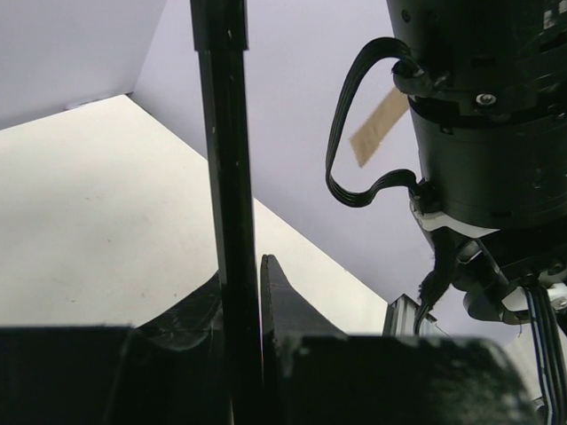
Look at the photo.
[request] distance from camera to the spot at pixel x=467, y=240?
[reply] That's 166mm.
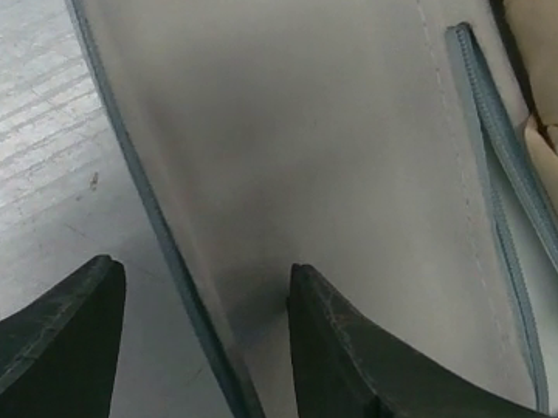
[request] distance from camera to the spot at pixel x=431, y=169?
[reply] That's 165mm.
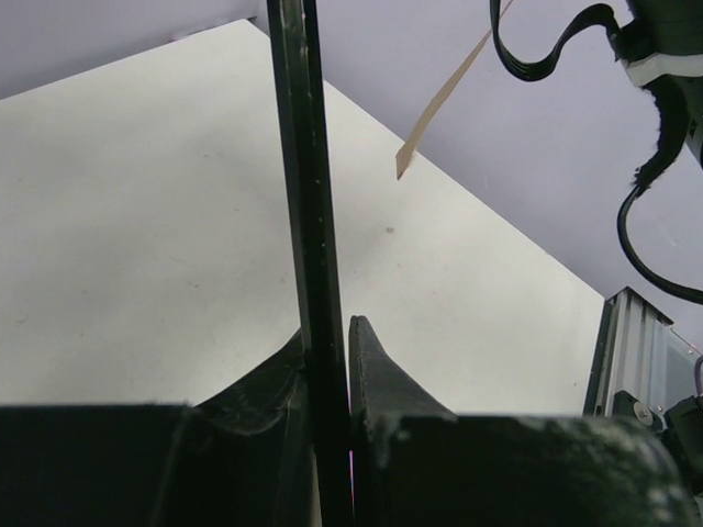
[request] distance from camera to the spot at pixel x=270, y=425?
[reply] That's 61mm.
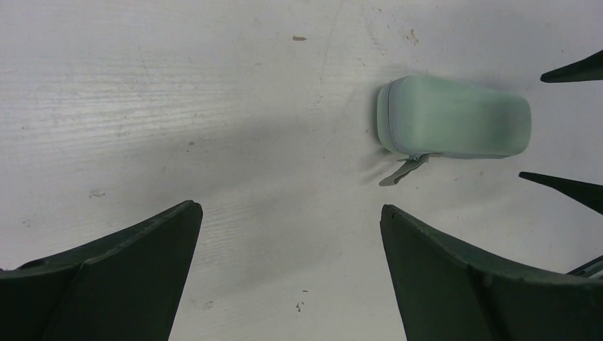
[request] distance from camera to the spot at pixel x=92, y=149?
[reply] That's 206mm.
